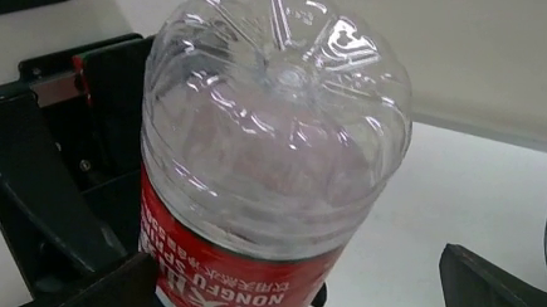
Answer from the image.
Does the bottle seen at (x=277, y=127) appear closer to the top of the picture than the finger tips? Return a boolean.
true
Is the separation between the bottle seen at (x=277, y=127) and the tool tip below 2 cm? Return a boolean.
false
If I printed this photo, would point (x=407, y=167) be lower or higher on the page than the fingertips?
higher
